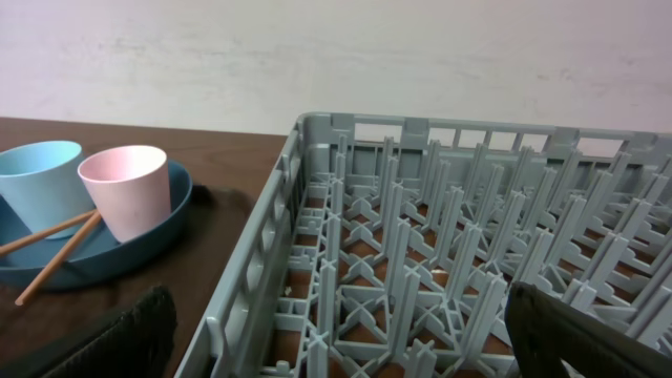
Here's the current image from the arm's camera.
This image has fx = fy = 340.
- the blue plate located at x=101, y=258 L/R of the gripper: left
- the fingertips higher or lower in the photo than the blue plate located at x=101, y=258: lower
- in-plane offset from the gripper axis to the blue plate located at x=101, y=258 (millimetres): left 192, down 98
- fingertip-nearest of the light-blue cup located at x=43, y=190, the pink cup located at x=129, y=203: pink cup
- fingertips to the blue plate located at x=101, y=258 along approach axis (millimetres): 156
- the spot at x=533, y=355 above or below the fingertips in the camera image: below
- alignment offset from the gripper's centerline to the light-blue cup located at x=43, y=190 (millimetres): left 269, down 61
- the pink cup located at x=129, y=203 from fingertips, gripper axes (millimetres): left 188, down 71, forward 203
